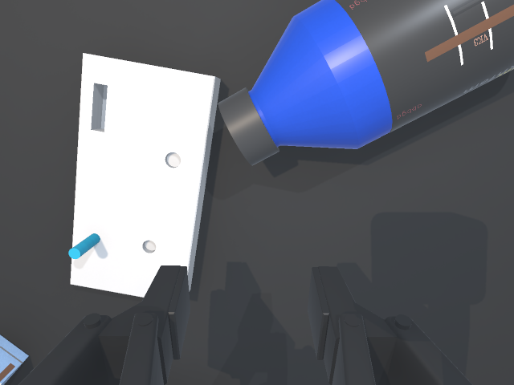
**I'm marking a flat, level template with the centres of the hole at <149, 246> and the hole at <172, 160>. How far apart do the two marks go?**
46 millimetres

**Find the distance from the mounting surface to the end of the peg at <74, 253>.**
19 millimetres

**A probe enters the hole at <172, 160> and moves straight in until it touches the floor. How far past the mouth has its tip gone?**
3 millimetres

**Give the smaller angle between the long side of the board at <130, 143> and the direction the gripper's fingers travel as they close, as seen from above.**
81 deg

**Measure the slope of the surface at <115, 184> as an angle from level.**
0 deg

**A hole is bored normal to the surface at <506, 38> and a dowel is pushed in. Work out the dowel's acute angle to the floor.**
61 deg

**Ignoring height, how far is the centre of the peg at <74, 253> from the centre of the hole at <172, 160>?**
58 millimetres

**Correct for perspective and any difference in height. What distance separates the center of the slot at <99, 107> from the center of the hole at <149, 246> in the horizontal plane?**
70 millimetres

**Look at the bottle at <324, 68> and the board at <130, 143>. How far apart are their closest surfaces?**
8 millimetres

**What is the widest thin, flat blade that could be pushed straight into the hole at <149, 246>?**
7 millimetres

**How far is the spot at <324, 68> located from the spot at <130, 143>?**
97 millimetres

